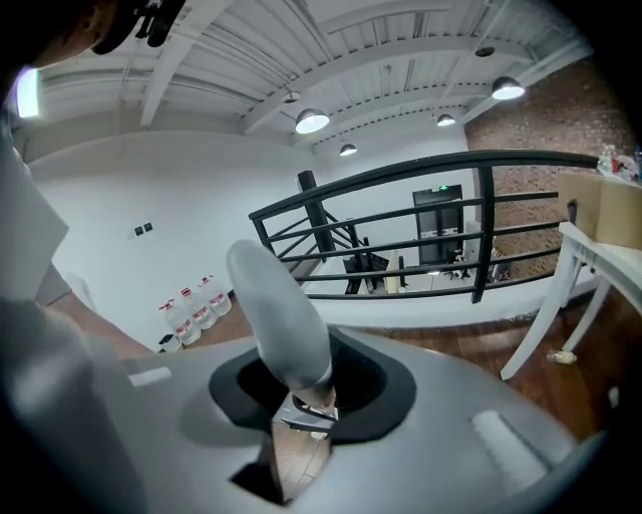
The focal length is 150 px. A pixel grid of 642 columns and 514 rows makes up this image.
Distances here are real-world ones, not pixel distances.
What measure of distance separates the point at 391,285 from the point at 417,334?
3.352 m

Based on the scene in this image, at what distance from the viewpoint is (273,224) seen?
311.1 cm

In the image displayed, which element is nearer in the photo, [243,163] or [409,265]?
[243,163]

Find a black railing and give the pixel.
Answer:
[485, 232]

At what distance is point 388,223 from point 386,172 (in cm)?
547.8

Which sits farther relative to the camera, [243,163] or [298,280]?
[243,163]

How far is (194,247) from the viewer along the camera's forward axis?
1703 millimetres

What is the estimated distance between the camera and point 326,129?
11.401ft

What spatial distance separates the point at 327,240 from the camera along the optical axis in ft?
6.874

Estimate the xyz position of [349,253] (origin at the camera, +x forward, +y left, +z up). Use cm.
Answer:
(90.8, -19.8, -0.3)

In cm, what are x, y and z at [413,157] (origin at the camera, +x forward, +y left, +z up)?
(419.8, -334.6, 331.7)

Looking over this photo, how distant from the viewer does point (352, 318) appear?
3.487 ft

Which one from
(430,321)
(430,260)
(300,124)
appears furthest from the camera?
(430,260)

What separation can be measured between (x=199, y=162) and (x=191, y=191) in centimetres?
50.1

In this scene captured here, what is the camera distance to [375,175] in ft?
2.136

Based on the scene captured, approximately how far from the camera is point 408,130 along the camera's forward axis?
3842mm

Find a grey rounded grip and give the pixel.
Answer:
(281, 311)

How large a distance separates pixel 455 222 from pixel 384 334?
6.543 m

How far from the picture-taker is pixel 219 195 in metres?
2.052
